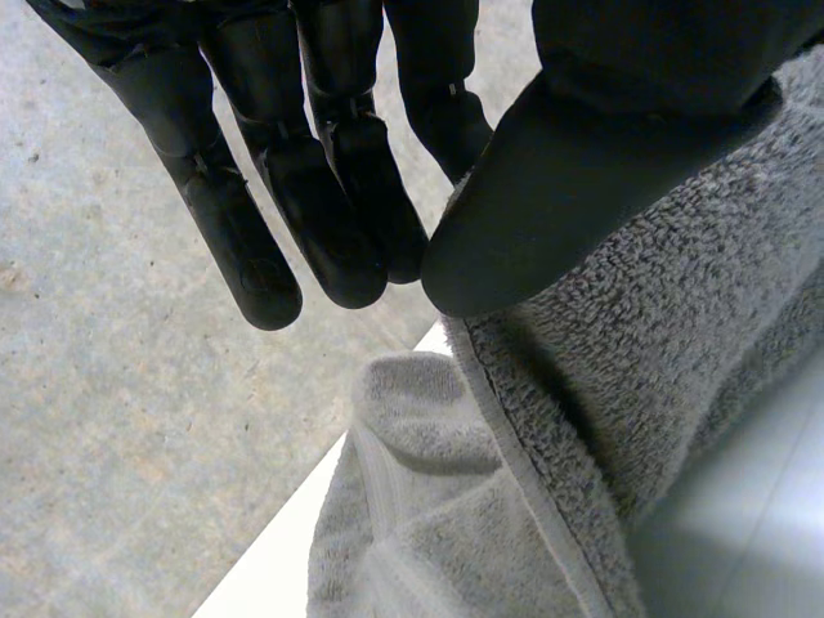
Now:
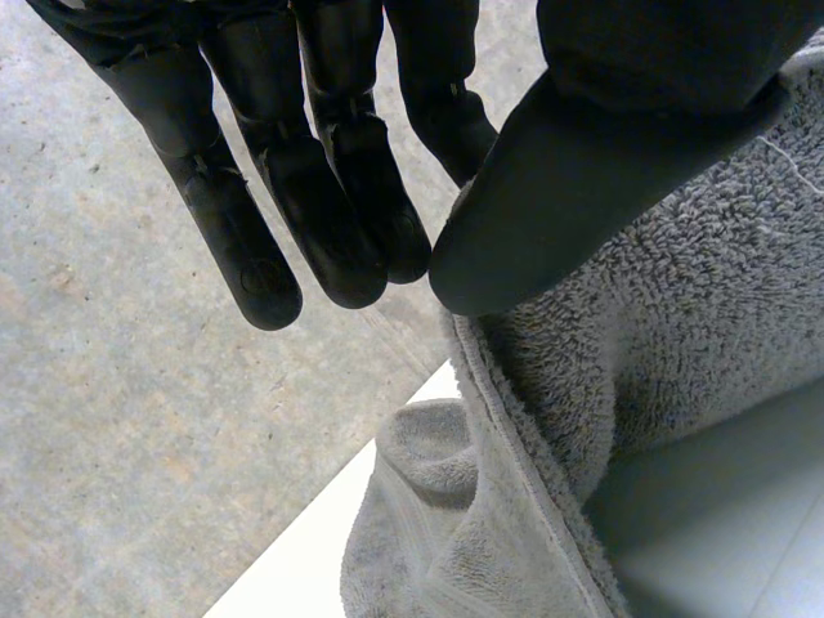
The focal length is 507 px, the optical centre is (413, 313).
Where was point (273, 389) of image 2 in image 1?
[246, 377]
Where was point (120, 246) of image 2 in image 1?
[69, 239]
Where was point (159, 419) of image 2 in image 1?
[125, 417]
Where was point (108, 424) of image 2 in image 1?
[71, 427]
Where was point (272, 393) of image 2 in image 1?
[245, 382]
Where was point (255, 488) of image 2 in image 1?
[235, 482]
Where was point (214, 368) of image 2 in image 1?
[181, 360]
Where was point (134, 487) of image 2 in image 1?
[105, 491]
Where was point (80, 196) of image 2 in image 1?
[20, 188]
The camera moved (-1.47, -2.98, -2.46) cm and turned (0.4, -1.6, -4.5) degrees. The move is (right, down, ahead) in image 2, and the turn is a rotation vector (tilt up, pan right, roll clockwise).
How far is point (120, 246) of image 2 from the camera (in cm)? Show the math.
Match in image 1: (69, 239)
Lens distortion: small
Without the rotation = (69, 239) rotated by (-0.4, 1.6, 4.5) degrees = (96, 218)
Parallax in y = 218 − 246 = -28 px
Pixels from centre = 218 − 313 = -95 px
Depth = (focal length × move down − pixels from centre × move ahead) ÷ parallax = (507 × (-2.98) − (-95) × (-2.46)) ÷ (-28) = (-1510.86 − 233.7) ÷ (-28) = -1744.56 ÷ (-28) = 62.3 cm
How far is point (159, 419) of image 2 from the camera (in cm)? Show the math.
Match in image 1: (125, 417)
Lens distortion: small
Without the rotation = (125, 417) rotated by (-0.4, 1.6, 4.5) degrees = (136, 397)
Parallax in x = 136 − 159 = -23 px
Pixels from centre = 136 − 413 = -277 px
Depth = (focal length × move right − pixels from centre × move ahead) ÷ parallax = (507 × (-1.47) − (-277) × (-2.46)) ÷ (-23) = (-745.29 − 681.42) ÷ (-23) = -1426.71 ÷ (-23) = 62.0 cm
